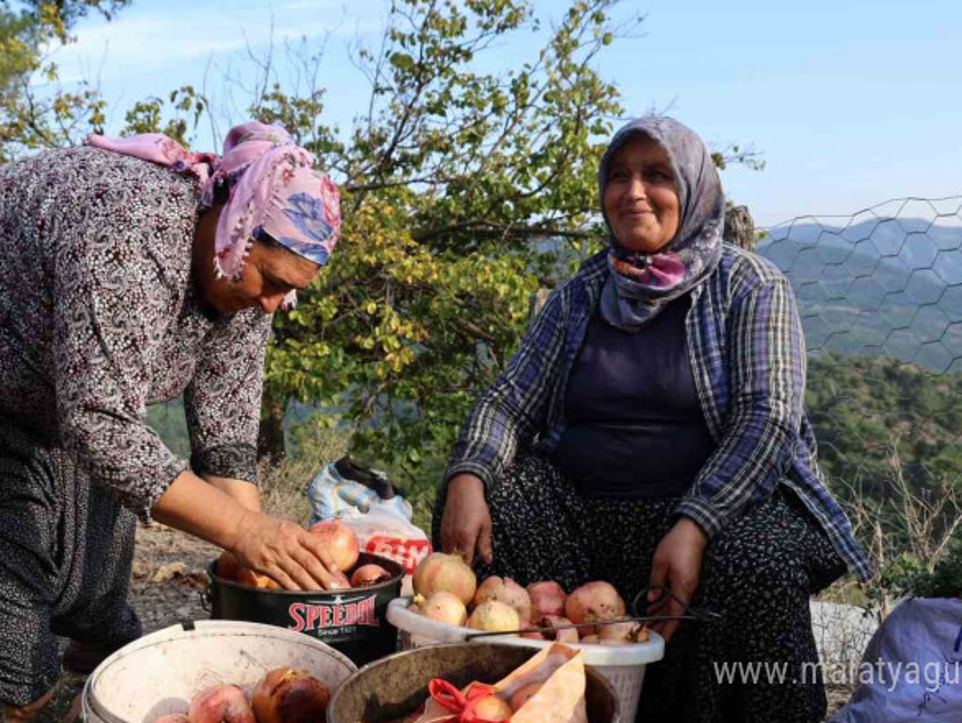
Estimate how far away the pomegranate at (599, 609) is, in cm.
242.6
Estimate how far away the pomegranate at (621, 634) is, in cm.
227.0
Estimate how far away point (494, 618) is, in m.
2.311
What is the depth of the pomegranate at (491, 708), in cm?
173.1
